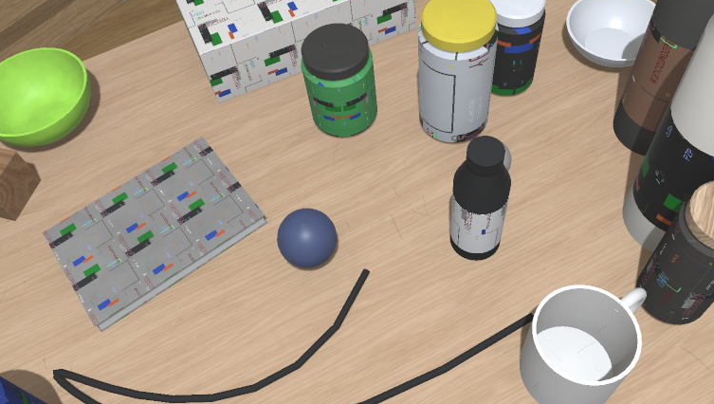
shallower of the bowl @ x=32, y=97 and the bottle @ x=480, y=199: The bottle.
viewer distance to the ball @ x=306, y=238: 24.2 inches.
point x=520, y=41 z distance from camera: 26.5 inches.
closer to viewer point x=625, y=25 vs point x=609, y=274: Point x=609, y=274.
